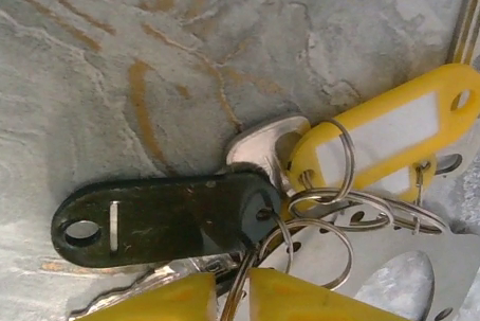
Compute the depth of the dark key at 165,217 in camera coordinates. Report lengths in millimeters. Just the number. 87
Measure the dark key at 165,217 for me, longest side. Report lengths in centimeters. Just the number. 4.9
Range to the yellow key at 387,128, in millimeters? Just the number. 95
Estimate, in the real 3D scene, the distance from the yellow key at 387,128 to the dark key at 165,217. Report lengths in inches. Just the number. 2.1
